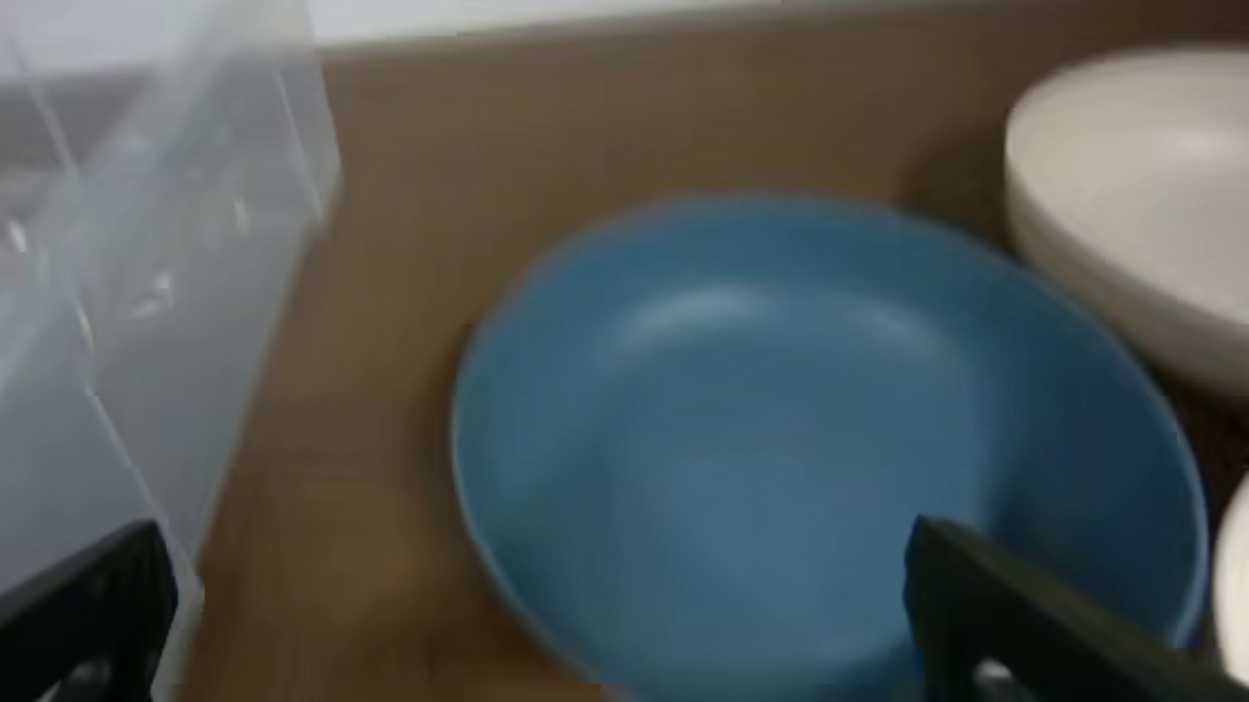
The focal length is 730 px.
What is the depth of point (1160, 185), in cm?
33.6
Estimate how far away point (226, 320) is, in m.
0.288
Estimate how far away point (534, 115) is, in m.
0.465
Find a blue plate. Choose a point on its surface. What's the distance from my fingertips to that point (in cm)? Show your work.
Where the fingertips would meet: at (520, 563), depth: about 9.5 cm
Blue plate: at (777, 374), depth: about 28.4 cm
Forward = object depth - fingertip depth = 28.4 - 9.5 = 18.9 cm
Right of the fingertips: about 10.0 cm
Down from the fingertips: about -0.4 cm
Straight-line distance = sqrt(forward^2 + right^2 + down^2) = sqrt(18.9^2 + 10.0^2 + (-0.4)^2) = 21.4 cm
